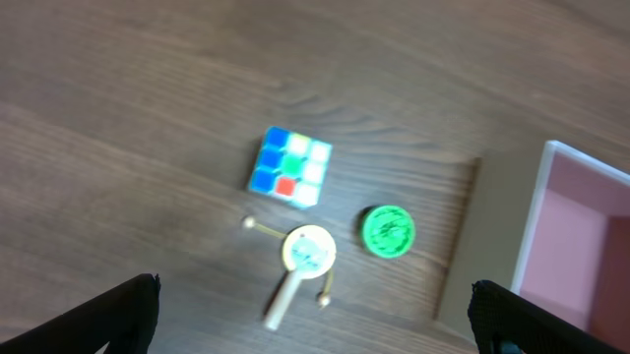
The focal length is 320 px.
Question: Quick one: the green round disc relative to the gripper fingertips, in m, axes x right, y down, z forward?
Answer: [0.071, 0.020, 0.220]

